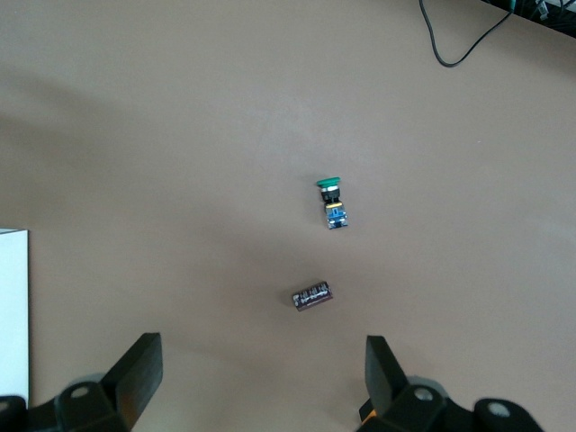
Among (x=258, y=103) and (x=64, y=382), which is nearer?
(x=258, y=103)

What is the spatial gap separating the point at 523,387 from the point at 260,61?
2.326ft

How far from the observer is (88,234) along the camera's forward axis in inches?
23.08

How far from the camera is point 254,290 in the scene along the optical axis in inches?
23.27

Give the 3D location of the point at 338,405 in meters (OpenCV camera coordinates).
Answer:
(0.086, 0.332, 0.610)

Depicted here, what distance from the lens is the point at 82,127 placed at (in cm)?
56.7

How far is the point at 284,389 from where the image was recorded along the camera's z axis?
0.61 m

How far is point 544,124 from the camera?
21.73 inches

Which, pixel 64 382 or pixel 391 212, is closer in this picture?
pixel 391 212

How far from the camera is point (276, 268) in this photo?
58.6 centimetres

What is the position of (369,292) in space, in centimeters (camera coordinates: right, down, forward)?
(13.4, 12.6, 58.8)

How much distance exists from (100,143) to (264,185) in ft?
0.92

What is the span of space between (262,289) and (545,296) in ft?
1.57

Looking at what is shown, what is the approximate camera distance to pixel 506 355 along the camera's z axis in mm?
595

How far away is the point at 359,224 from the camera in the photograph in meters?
0.58

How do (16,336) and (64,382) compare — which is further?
(64,382)

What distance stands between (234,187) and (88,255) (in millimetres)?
277

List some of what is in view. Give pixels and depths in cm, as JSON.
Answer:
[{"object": "black component", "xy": [311, 296], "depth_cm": 56.4}, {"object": "green-capped button", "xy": [328, 189], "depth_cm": 54.1}]
